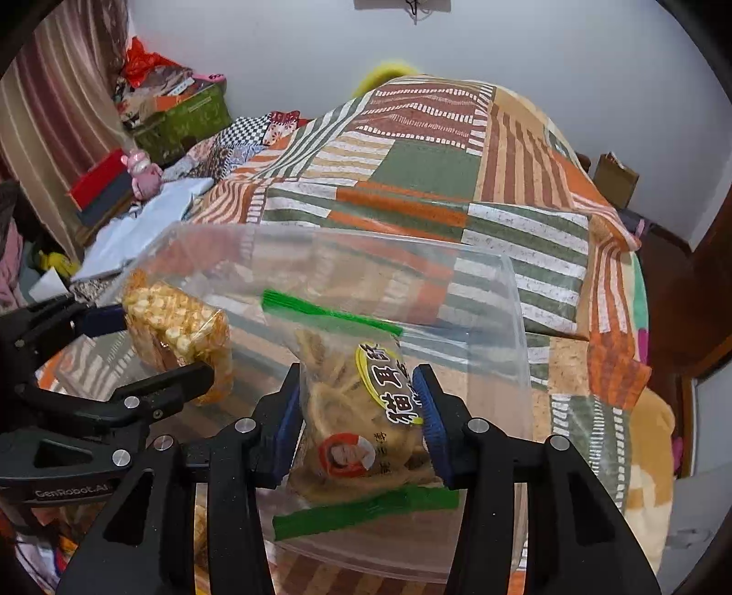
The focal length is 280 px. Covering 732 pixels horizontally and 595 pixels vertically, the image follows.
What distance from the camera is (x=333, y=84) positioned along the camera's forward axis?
1092 mm

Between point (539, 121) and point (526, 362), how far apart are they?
1.793 feet

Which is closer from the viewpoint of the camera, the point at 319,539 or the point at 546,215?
the point at 319,539

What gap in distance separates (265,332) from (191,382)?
3.88 inches

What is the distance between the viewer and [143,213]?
63.7cm

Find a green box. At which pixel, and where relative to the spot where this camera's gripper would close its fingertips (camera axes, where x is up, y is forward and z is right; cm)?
(192, 114), offset (101.8, 90.5, -86.0)

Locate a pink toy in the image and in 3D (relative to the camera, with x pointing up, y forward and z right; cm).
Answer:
(141, 169), at (46.1, 67.3, -74.0)

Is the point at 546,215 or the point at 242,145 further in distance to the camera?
the point at 242,145

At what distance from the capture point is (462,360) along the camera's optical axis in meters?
0.185

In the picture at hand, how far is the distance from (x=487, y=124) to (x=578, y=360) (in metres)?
0.330

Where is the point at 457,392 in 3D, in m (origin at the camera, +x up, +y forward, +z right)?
(-0.058, 0.170, 0.065)

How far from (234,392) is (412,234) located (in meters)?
0.185

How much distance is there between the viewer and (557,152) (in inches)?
13.58

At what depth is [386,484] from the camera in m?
0.082

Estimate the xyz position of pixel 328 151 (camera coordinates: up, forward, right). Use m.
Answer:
(0.193, 0.321, -0.037)

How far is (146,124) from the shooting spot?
927 mm

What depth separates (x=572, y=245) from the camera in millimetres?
188

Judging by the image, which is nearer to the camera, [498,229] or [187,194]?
[498,229]

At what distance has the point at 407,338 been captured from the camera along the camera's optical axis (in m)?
0.202
